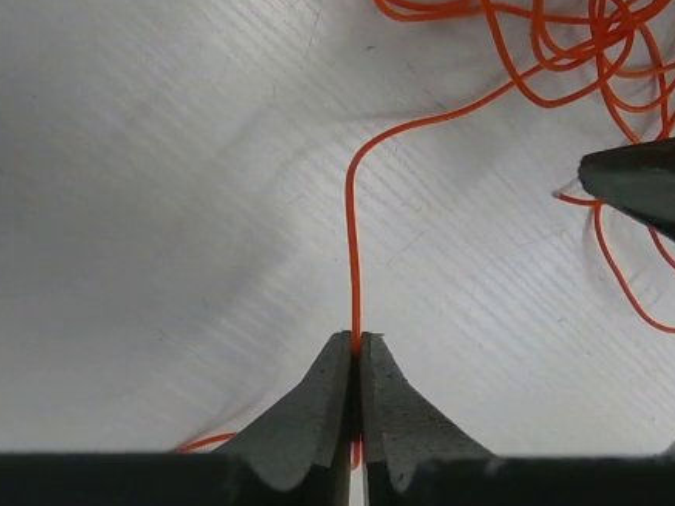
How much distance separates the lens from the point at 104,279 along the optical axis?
0.166 m

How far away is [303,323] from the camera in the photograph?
18.7cm

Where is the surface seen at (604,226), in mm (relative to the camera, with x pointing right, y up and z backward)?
(91, 9, -205)

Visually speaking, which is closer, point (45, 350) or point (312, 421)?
point (312, 421)

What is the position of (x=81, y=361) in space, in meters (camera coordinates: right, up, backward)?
(-0.074, -0.032, -0.173)

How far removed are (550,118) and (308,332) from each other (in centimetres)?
10.0

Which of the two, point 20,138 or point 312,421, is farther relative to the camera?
point 20,138

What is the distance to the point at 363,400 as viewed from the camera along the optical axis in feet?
0.335

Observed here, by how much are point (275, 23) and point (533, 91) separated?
7.8cm

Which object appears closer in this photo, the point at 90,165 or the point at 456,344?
the point at 90,165

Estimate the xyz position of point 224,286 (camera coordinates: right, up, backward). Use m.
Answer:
(-0.034, -0.010, -0.176)

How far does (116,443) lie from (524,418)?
0.487 ft

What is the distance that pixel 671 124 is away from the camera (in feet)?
0.640

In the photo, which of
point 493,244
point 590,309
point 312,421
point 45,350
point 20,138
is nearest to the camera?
point 312,421

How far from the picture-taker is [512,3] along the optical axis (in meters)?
0.167

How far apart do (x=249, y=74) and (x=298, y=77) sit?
0.013m

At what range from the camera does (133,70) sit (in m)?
0.150

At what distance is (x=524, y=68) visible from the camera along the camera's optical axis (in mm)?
175

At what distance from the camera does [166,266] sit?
16.9 cm

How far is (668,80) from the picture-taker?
0.190m

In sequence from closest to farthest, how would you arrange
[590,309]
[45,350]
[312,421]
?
[312,421] → [45,350] → [590,309]

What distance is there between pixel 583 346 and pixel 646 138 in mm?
79

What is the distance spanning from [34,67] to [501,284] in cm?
14.9
